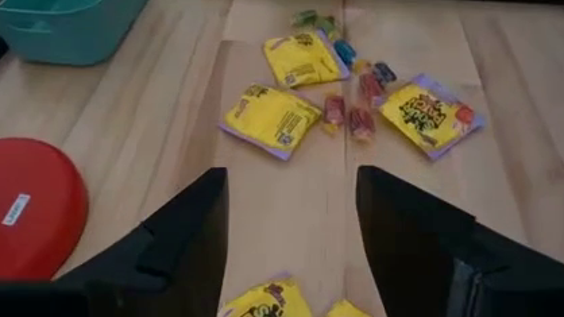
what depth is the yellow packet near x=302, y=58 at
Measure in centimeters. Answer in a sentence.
Looking through the camera, the yellow packet near x=302, y=58 is about 46.6 cm away.
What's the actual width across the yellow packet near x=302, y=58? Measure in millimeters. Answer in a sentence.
The real-world width of the yellow packet near x=302, y=58 is close to 71 mm.
